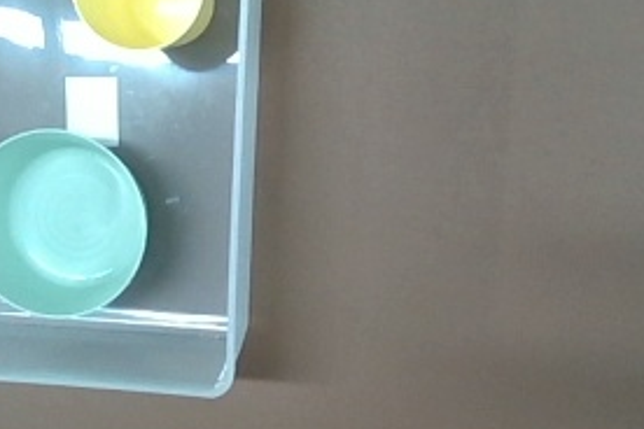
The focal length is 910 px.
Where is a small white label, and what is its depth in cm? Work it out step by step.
Location: (89, 92)
Opposite edges: (92, 78), (92, 136)
Size in the image = 136 - 78 = 58 px
Physical size: about 3.9 cm
Depth = focal length * physical size / size in the image = 910 * 3.9 / 58 = 61.2 cm
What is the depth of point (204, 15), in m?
0.564
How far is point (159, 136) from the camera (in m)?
0.604
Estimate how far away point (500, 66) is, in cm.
58.5
